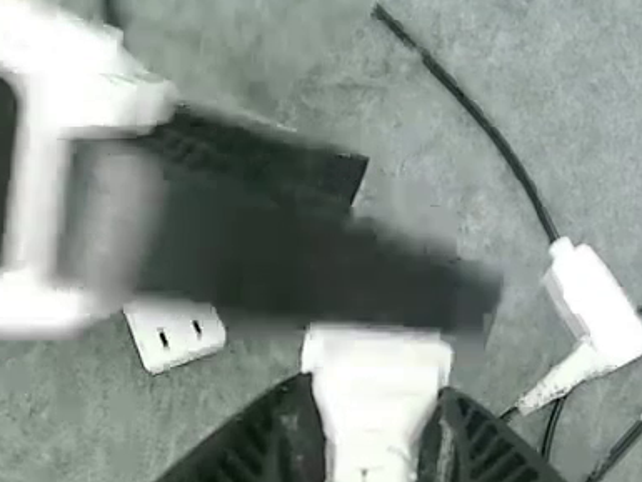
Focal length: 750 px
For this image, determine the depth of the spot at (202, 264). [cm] approx. 12.0 centimetres
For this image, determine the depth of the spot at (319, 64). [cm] approx. 31.8 centimetres
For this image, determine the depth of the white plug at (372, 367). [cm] approx. 12.8 centimetres
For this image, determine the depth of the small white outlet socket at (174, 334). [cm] approx. 27.9 centimetres
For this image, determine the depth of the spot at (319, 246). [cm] approx. 12.6 centimetres
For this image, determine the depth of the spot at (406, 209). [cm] approx. 31.7 centimetres
